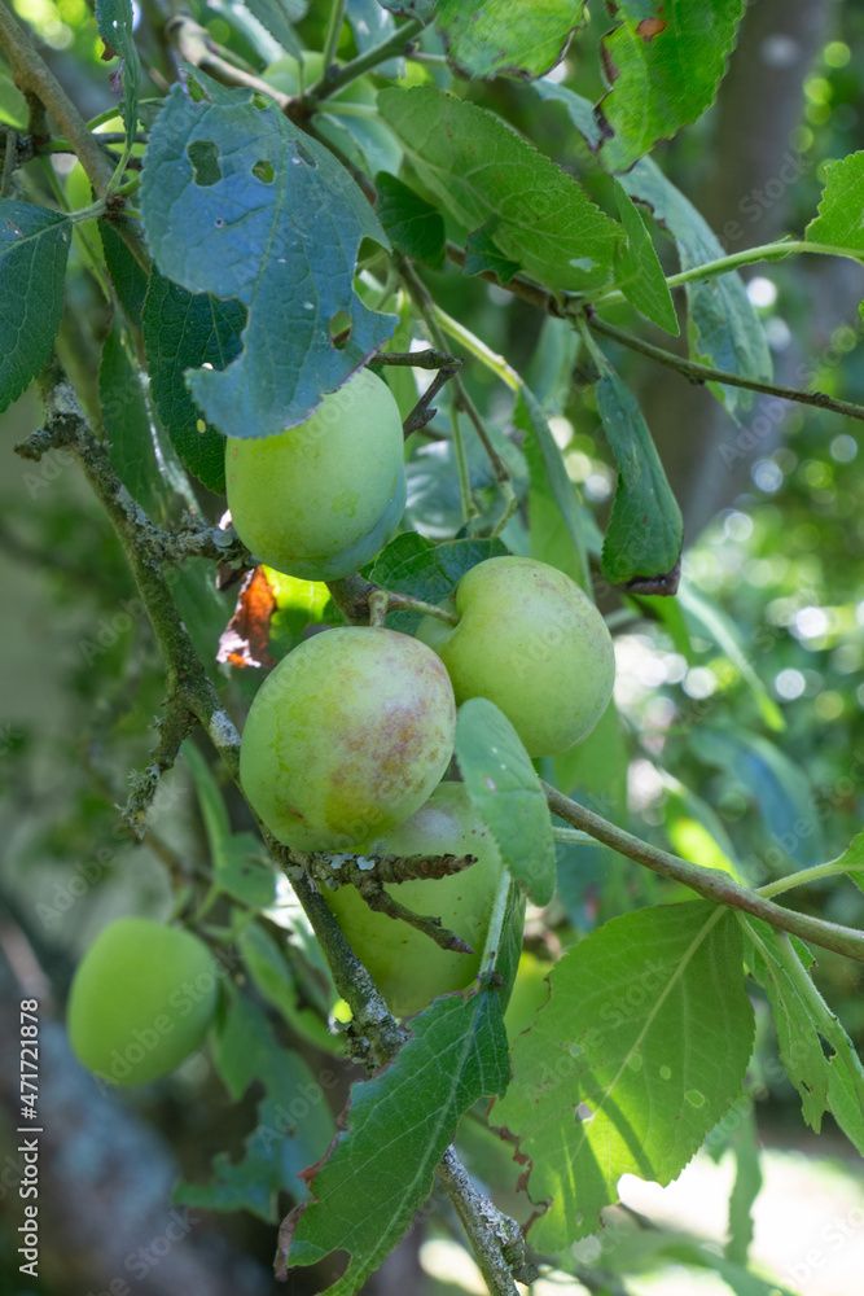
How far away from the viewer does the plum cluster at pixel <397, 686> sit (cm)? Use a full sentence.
Measured from the camera, the plum cluster at pixel <397, 686> is 23.8 cm away.

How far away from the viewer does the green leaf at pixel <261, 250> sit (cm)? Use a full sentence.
Measured from the camera, the green leaf at pixel <261, 250> is 24.6 cm away.

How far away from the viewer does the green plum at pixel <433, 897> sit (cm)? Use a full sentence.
Measured from the camera, the green plum at pixel <433, 897> is 26.4 cm away.

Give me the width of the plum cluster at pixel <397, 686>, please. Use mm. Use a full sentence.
The span of the plum cluster at pixel <397, 686> from edge to edge is 64 mm.

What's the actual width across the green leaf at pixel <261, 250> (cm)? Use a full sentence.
The span of the green leaf at pixel <261, 250> from edge to edge is 3.8 cm.

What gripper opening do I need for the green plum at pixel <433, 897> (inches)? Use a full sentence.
The green plum at pixel <433, 897> has a width of 1.2 in.

